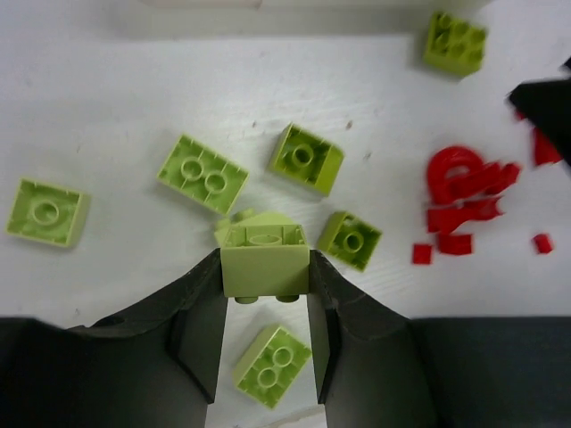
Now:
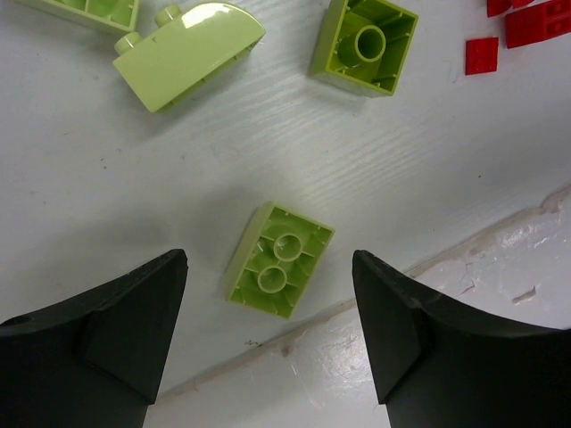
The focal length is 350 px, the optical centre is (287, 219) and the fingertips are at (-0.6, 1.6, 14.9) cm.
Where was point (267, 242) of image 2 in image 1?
[267, 351]
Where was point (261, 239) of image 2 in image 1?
[266, 348]
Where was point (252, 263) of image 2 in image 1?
[257, 363]
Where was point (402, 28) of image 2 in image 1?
[373, 237]
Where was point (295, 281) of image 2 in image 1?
[282, 382]
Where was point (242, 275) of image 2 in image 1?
[249, 370]
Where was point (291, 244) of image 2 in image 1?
[283, 356]
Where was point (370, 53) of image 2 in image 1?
[353, 247]
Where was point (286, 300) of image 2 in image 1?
[273, 396]
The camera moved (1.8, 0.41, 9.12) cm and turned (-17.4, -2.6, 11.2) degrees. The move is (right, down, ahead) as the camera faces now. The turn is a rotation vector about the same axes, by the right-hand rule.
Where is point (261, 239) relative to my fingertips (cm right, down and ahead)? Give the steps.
Match in image 1: (266, 348)
Lens distortion: small
Without the rotation = (266, 348) rotated by (17.4, 2.6, -11.2) degrees = (297, 237)
Disparity in x = 297 − 261 = 36 px
Pixels from centre = 297 − 287 = 10 px
Depth = (focal length × move right − pixels from centre × move ahead) / disparity = (350 × 1.8 − 10 × 9.12) / 36 = (630 − 91.2) / 36 = 538.8 / 36 = 15.0 cm
Right of the camera = (x − centre x) × depth / focal length = (261 − 287) × 15.0 / 350 = -1.1 cm
Down from the camera = (y − centre y) × depth / focal length = (239 − 219) × 15.0 / 350 = 0.9 cm
From the fingertips = (right, down, depth) − fingertips = (-1.1, 0.9, 15.0) − (-0.6, 1.6, 14.9) = (-0.5, -0.7, 0.1) cm
Between the fingers? maybe
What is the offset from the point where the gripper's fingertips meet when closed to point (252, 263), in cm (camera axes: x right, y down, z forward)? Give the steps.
Match in image 1: (257, 363)
Lens distortion: small
Without the rotation = (257, 363) rotated by (17.4, 2.6, -11.2) degrees = (291, 251)
Disparity in x = 291 − 252 = 39 px
Pixels from centre = 291 − 287 = 4 px
Depth = (focal length × move right − pixels from centre × move ahead) / disparity = (350 × 1.8 − 4 × 9.12) / 39 = (630 − 36.48) / 39 = 593.52 / 39 = 15.2 cm
Right of the camera = (x − centre x) × depth / focal length = (252 − 287) × 15.2 / 350 = -1.5 cm
Down from the camera = (y − centre y) × depth / focal length = (263 − 219) × 15.2 / 350 = 1.9 cm
From the fingertips = (right, down, depth) − fingertips = (-1.5, 1.9, 15.2) − (-0.6, 1.6, 14.9) = (-0.9, 0.3, 0.3) cm
Between the fingers? yes
